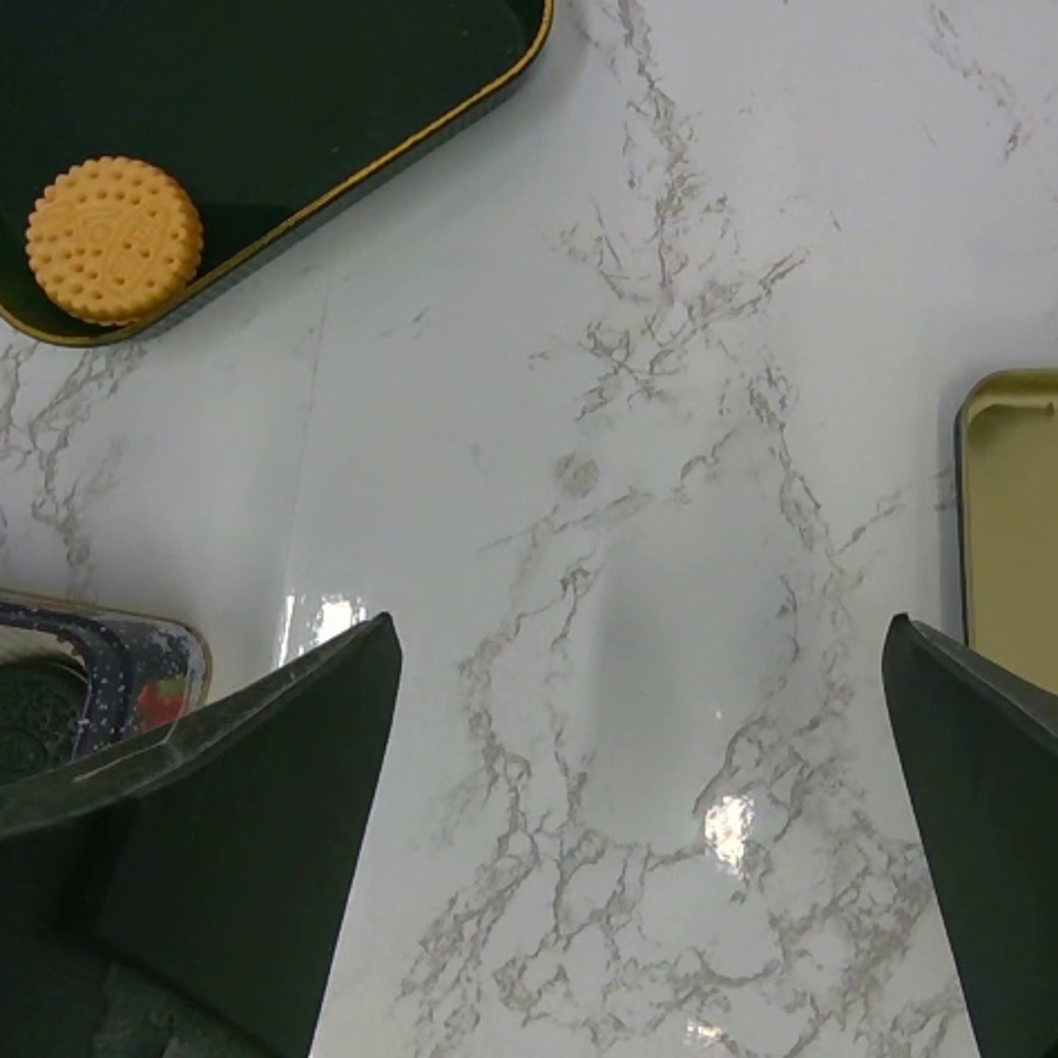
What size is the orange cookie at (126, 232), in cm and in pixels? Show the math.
True size ≈ 4.8 cm
Edge pixels: (36, 277), (190, 201)
Apparent size = √((190 - 36)² + (277 - 201)²) = 172 px
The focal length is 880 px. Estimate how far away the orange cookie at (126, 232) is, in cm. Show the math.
Depth = focal length × true size / apparent size = 880 × 4.8 / 172 = 24.6 cm
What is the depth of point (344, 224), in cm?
26.4
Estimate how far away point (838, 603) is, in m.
0.254
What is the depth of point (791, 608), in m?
0.253
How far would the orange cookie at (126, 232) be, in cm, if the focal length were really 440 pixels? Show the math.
Depth = focal length × true size / apparent size = 440 × 4.8 / 172 = 12.3 cm
